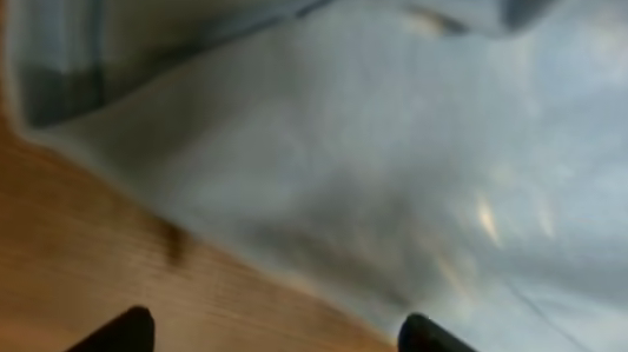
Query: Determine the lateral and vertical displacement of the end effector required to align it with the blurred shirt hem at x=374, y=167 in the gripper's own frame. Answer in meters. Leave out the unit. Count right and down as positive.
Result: 0.025, -0.036
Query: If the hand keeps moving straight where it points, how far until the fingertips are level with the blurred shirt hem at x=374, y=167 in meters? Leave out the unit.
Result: 0.019
